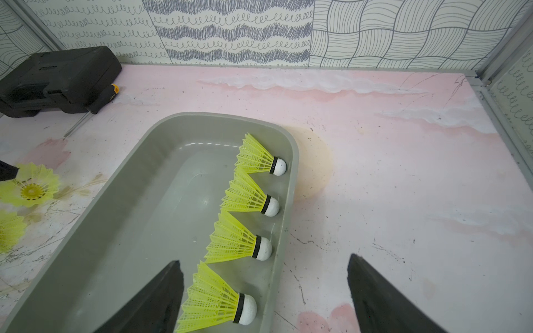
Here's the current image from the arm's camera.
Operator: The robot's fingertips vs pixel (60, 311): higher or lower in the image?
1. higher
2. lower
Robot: 1
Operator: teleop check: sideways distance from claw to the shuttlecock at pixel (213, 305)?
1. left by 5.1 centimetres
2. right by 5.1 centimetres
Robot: 1
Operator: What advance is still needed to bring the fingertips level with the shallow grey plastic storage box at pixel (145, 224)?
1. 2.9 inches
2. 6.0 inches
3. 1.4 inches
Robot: 2
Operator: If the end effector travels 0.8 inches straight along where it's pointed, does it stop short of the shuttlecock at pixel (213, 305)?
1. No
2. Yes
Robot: 2
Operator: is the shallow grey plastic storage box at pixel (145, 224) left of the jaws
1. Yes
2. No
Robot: 1
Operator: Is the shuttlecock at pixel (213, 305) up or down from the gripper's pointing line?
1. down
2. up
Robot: 1
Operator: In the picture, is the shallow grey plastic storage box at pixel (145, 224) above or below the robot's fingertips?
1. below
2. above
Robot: 2
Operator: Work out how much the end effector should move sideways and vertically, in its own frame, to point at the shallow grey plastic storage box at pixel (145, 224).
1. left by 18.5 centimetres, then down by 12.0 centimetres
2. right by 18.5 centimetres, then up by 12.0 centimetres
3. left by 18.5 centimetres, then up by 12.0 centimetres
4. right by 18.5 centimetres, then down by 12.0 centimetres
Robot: 1
